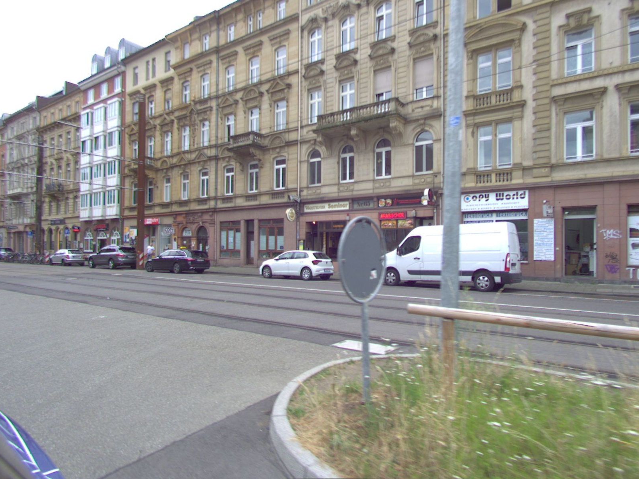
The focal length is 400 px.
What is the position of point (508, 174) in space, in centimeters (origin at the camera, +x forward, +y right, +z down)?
(1807, 874, -291)

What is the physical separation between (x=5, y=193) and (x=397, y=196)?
61.3m

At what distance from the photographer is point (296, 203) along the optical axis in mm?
25491

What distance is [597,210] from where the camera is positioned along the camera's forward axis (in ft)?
62.7

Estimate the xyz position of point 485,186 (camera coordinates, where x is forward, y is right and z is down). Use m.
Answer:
(18.35, 7.78, -2.41)

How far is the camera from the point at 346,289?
1366 centimetres

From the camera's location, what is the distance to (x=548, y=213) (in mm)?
16055

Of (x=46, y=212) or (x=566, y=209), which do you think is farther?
(x=46, y=212)

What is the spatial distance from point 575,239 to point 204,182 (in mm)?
26024

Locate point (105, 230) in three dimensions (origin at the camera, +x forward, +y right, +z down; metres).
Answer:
(40.52, -21.29, -0.89)

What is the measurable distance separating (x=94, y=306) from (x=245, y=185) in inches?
775

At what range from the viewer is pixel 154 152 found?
35687 mm

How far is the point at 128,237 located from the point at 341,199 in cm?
2388

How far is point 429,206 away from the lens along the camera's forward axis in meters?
20.3

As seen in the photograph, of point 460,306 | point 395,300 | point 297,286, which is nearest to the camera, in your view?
point 460,306

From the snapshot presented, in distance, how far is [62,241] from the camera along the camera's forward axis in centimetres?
4662

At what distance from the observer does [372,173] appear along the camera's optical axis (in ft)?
73.5

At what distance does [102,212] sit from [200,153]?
624 inches

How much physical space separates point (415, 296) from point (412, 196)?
10.0 m

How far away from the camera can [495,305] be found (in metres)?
9.78

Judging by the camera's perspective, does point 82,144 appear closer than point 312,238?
No

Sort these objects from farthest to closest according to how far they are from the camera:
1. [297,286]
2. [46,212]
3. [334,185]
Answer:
[46,212] → [334,185] → [297,286]

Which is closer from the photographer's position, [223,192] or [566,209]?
[566,209]
